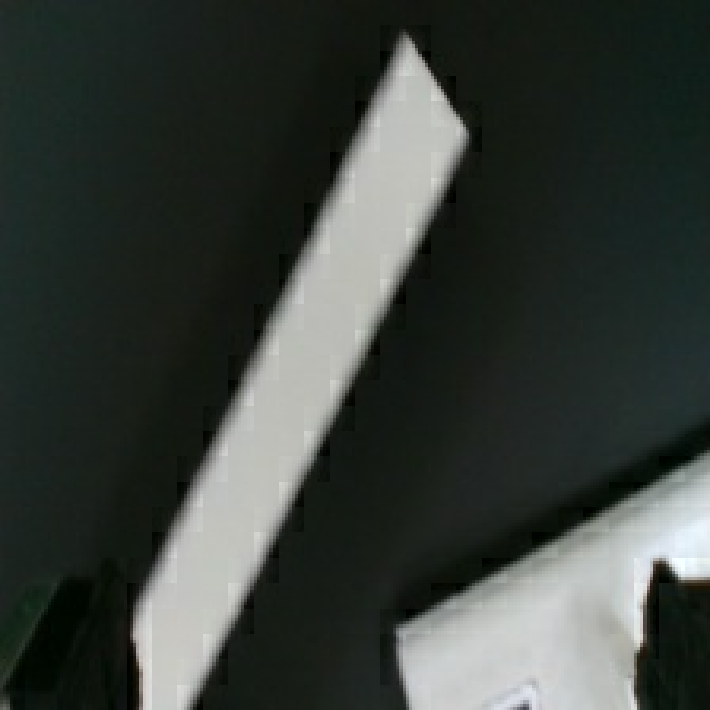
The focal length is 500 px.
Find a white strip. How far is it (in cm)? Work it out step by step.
Location: (188, 610)
Edge pixels: (250, 361), (336, 401)
Size in pixels = sqrt((336 - 250)^2 + (401 - 361)^2) = 95 px
Physical size ≈ 3.1 cm
Depth = focal length * physical size / size in pixels = 500 * 3.1 / 95 = 16.3 cm
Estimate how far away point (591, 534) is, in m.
0.162
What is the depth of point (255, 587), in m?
0.176
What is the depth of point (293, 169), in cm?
17.2
